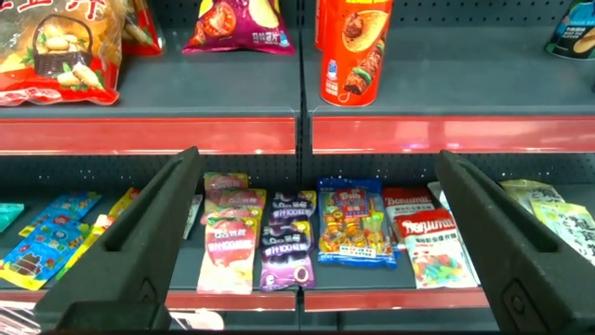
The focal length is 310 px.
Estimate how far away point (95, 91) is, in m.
0.339
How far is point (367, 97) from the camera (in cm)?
32.8
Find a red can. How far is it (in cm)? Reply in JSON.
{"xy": [351, 51], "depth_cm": 29.5}
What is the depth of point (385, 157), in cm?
76.7
